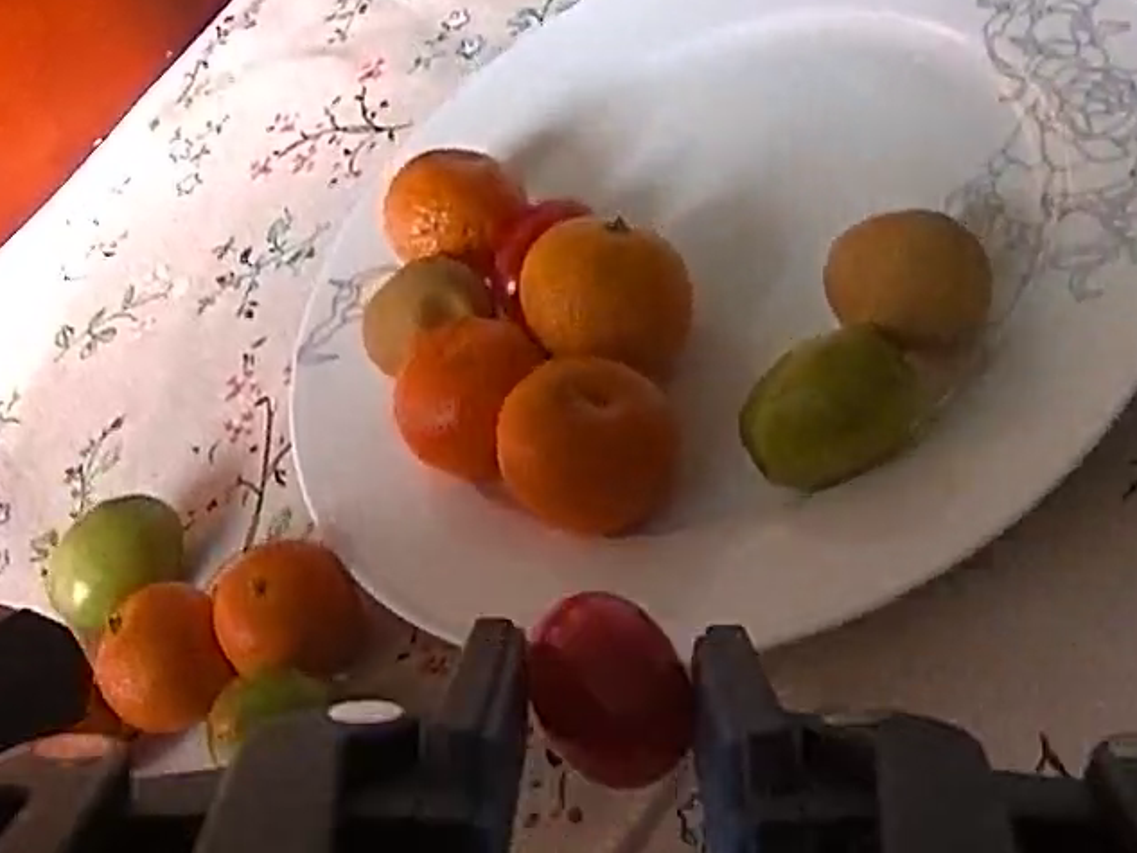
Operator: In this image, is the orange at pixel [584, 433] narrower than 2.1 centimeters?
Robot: no
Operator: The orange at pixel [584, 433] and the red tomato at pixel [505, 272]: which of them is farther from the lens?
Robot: red tomato
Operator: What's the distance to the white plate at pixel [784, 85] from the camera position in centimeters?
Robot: 30.9
